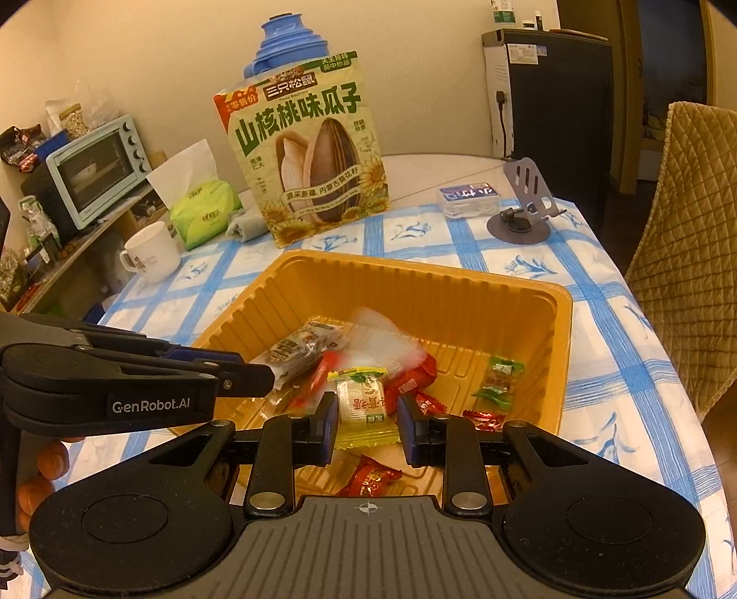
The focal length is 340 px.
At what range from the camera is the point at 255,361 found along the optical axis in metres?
0.29

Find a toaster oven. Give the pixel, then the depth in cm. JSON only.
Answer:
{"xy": [97, 170], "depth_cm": 85.6}

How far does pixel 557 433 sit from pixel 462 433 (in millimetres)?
106

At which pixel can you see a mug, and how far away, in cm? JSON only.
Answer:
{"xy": [150, 253], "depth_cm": 47.1}

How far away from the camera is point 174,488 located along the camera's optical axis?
0.05 meters

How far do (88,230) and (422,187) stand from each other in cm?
104.3

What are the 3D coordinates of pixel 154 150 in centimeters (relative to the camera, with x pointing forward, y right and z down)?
(106.4, -85.7, -67.4)

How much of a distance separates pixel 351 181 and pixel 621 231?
191.5 centimetres

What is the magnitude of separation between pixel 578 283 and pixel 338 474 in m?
0.30

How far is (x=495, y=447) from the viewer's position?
0.277 ft

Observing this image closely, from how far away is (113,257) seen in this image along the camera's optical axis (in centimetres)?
100.0

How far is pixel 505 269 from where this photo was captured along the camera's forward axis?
358 mm

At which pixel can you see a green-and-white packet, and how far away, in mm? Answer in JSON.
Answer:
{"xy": [361, 403], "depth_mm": 144}

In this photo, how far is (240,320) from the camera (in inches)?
11.51

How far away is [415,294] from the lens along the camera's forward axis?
0.29 meters

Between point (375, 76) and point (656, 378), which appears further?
point (375, 76)

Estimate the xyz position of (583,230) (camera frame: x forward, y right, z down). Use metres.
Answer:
(0.395, 0.295, -0.121)

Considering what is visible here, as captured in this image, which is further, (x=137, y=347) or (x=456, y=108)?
(x=456, y=108)

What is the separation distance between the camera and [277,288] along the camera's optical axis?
1.068 ft

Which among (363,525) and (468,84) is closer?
(363,525)

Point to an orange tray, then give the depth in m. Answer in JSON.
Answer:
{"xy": [415, 267], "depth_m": 0.280}

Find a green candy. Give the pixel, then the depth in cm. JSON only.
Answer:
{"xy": [500, 378], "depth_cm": 24.2}
